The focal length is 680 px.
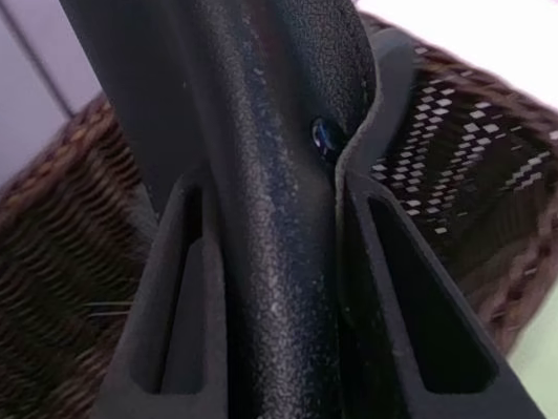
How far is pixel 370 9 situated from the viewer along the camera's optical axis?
46.0cm

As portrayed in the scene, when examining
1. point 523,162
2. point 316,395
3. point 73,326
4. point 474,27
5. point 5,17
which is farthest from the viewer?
point 474,27

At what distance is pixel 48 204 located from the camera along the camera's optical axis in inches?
11.61

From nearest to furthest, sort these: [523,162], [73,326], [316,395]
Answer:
[316,395] < [523,162] < [73,326]

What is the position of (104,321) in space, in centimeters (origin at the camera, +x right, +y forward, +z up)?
(-9.4, 35.8, -6.0)

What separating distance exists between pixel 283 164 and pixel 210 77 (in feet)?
0.06

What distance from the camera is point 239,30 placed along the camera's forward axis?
10.9 centimetres

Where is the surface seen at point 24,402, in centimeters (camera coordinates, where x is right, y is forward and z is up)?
(-13.1, 33.8, -9.9)

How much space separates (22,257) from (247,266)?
23.1 centimetres

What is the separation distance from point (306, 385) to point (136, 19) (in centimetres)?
7.4

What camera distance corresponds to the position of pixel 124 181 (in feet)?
1.06

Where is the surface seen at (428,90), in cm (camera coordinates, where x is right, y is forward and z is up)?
(6.6, 30.7, 5.3)

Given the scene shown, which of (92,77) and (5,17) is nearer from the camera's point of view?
(5,17)

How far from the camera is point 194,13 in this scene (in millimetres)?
110

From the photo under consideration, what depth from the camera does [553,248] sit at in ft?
0.83

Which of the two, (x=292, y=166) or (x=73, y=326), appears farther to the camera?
(x=73, y=326)

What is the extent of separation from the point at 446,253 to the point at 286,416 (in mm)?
278

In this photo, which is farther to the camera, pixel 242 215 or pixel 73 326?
pixel 73 326

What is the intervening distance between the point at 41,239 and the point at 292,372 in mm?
239

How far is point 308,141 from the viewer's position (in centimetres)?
11.0

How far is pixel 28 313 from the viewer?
318 mm

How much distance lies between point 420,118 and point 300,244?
230 mm

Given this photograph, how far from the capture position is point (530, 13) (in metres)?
0.44
